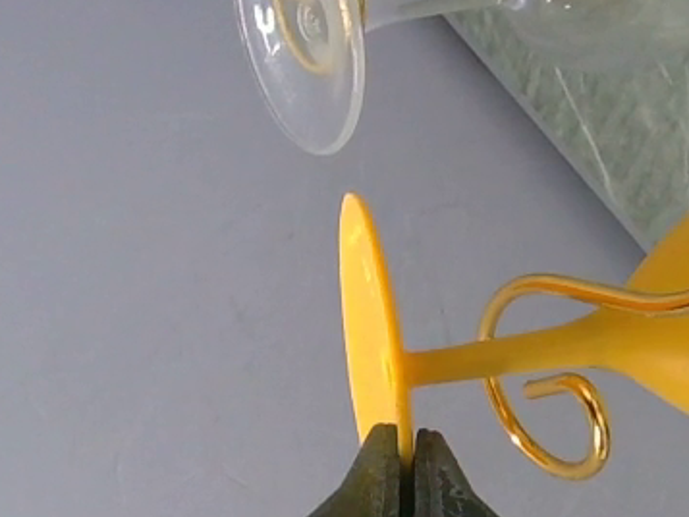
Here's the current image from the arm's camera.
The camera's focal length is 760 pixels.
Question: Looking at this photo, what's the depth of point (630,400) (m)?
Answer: 0.455 m

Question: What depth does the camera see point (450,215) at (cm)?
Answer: 52.0 cm

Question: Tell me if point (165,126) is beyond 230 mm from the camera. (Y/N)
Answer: Y

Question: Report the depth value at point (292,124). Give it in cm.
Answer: 22.9 cm

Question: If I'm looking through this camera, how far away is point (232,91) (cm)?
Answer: 55.4 cm

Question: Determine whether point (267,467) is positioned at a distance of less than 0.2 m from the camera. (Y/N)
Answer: N

